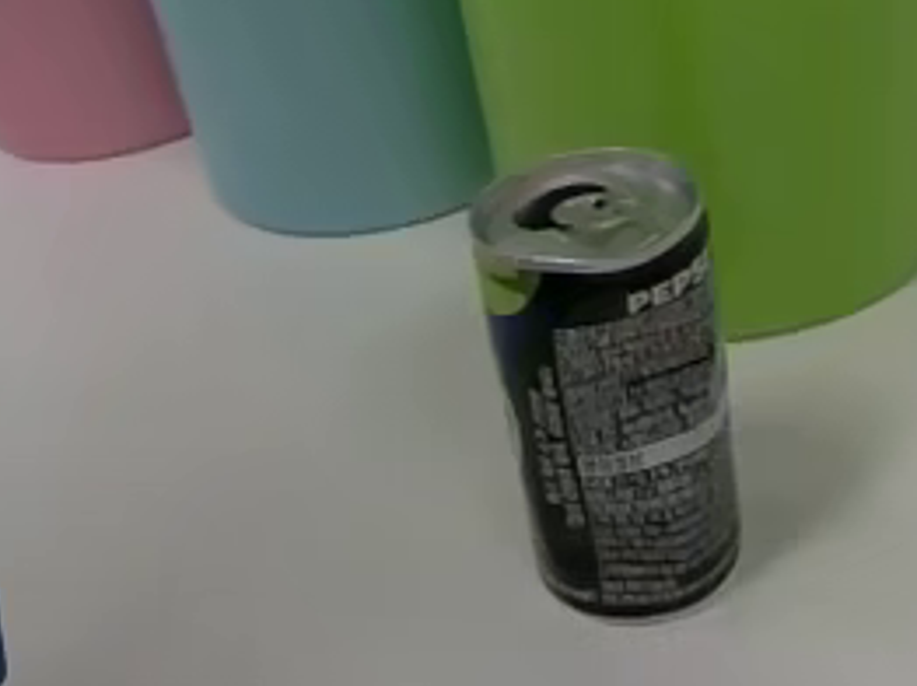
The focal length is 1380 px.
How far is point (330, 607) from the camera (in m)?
0.356
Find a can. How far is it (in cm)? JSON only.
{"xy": [614, 386], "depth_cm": 30.0}
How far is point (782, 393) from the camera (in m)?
0.404
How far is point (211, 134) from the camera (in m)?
0.547
